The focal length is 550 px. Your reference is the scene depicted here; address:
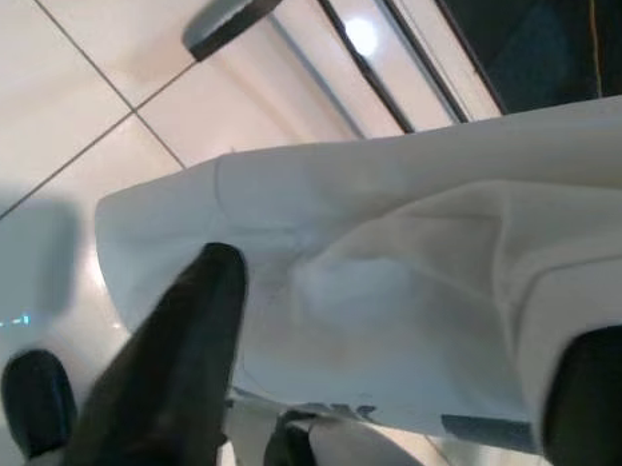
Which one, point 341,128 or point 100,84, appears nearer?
point 100,84

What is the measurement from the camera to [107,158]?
27.17 inches

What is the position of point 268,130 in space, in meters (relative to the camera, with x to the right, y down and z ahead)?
(-0.065, -0.158, 0.823)

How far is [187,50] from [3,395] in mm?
481

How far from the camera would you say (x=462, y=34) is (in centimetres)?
104.8

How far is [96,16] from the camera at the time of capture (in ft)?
2.221

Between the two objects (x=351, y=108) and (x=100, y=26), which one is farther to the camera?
(x=351, y=108)

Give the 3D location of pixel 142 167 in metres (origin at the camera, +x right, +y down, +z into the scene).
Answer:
(-0.223, -0.087, 0.714)

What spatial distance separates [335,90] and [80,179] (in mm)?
431

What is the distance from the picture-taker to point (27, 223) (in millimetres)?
643

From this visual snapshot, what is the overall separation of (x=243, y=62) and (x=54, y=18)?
0.845 feet

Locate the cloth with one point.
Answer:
(410, 266)

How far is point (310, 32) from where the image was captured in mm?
860

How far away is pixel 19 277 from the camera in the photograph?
639 millimetres

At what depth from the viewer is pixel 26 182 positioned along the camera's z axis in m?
0.641

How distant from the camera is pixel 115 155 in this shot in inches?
27.38

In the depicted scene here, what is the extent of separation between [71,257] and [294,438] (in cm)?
38.3
